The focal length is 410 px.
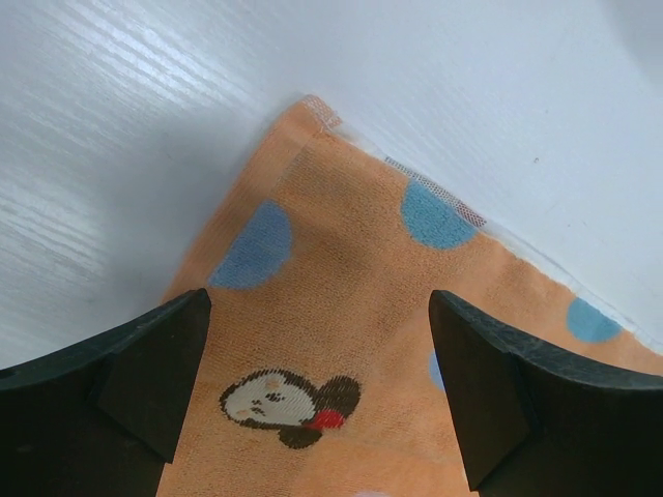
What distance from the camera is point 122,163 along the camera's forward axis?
13.9 centimetres

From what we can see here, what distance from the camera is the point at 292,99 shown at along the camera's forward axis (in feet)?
0.499

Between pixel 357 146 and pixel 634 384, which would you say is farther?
pixel 357 146

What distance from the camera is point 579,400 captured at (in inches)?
2.38

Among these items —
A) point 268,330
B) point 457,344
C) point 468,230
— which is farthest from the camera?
point 468,230

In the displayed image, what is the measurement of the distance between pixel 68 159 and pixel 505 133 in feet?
0.580

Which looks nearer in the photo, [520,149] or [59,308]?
[59,308]

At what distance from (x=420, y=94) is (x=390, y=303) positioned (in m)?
0.093

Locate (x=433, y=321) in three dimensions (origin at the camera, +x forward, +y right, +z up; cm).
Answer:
(14.7, 3.6, -2.4)

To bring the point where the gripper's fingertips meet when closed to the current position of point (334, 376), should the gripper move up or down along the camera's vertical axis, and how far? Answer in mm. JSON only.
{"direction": "down", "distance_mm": 41}

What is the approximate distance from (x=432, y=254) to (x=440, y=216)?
0.71 inches

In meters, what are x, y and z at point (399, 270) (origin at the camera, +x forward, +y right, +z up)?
(0.187, 0.030, -0.008)

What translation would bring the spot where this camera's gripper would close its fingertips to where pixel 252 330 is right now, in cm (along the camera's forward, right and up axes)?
(2.0, -2.9, -1.6)

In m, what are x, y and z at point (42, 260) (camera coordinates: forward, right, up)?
(0.139, -0.101, -0.002)

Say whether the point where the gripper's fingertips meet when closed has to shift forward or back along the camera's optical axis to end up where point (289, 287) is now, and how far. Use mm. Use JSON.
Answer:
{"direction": "forward", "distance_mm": 22}

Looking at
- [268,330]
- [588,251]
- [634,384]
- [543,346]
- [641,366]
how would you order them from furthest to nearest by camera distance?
[641,366]
[588,251]
[268,330]
[543,346]
[634,384]

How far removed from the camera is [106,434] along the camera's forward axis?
8.4 centimetres

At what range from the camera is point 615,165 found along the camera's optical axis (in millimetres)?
213

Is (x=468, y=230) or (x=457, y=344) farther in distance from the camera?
(x=468, y=230)

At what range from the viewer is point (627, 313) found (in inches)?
9.76

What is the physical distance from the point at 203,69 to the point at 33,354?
119 millimetres

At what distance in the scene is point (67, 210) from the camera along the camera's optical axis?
0.137 meters

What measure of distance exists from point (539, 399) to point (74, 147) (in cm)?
15.1

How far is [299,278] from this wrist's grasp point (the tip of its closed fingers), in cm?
2.5

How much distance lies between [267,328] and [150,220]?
6.4 cm

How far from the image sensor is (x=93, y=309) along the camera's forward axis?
148 mm

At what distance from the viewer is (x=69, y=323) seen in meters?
0.147
